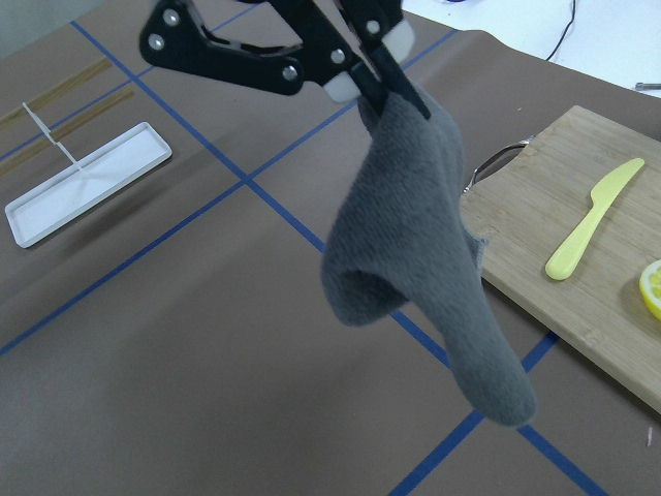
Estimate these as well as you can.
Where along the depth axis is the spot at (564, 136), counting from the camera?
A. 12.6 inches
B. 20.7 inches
B
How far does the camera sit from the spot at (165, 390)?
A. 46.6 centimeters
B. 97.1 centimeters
A
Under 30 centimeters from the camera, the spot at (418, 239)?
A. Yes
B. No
A
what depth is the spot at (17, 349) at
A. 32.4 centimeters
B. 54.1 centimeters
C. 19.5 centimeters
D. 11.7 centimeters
B
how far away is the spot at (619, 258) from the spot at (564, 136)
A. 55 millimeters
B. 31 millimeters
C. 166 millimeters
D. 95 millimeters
C
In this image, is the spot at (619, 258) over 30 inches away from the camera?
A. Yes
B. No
B
